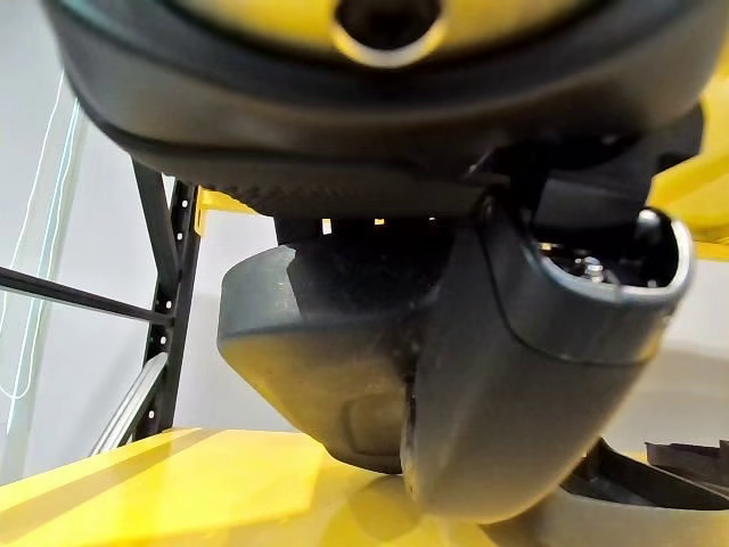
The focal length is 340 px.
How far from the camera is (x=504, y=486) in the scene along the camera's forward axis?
78mm

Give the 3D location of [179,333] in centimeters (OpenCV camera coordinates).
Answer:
(-37.0, 8.1, 63.1)

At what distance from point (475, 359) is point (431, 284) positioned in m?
0.02

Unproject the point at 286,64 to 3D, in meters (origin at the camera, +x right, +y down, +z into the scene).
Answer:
(-0.013, -0.030, 0.046)

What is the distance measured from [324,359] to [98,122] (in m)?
0.06

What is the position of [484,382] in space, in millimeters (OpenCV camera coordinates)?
(18, 17, 62)

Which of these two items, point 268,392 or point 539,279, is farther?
point 268,392

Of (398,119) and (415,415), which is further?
(415,415)

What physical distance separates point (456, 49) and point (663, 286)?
0.145 ft

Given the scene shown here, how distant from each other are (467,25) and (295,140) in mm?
28

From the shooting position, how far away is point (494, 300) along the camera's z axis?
5.6 centimetres

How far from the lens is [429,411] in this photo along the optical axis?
3.12 inches

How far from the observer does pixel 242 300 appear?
0.09 metres

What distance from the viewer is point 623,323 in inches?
1.97

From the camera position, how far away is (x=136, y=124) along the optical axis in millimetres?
54

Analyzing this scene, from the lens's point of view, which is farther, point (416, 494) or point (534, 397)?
point (416, 494)

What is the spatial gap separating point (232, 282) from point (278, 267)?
0.01 meters

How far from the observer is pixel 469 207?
6.5cm

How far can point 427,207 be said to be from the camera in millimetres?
69

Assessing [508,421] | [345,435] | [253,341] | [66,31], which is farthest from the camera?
[345,435]

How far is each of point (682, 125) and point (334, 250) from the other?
72mm

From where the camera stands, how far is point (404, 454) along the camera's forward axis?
0.10 metres

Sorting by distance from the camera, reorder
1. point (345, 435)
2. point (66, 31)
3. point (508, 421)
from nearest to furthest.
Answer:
point (66, 31) → point (508, 421) → point (345, 435)
